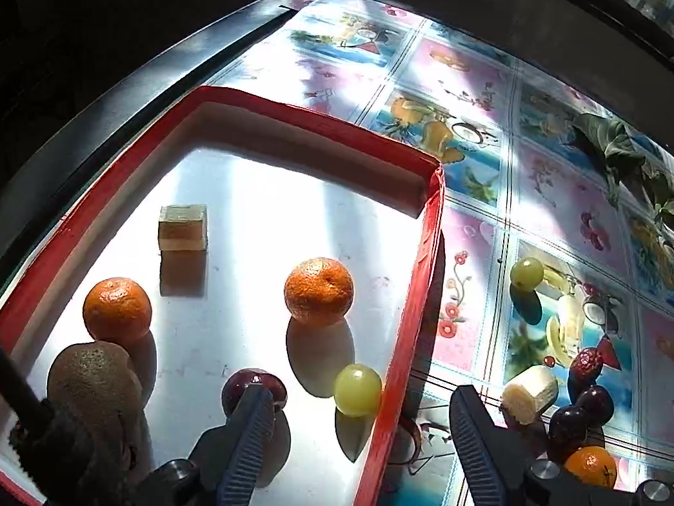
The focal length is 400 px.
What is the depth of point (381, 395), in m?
0.190
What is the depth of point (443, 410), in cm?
20.9
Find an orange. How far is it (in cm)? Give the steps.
Pixel: (317, 291)
Edges: (284, 292), (353, 292)
Span in the image = 353 - 284 = 69 px
Real span ≈ 3.4 cm
Depth = focal length · real span / span in the image = 400 · 3.4 / 69 = 19.7 cm
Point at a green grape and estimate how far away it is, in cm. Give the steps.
Pixel: (356, 387)
Edges: (357, 364), (357, 417)
Span in the image = 417 - 364 = 53 px
Real span ≈ 2.6 cm
Depth = focal length · real span / span in the image = 400 · 2.6 / 53 = 19.6 cm
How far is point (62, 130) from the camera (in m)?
0.242
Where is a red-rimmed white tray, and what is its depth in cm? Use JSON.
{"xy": [292, 183], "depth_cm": 26.5}
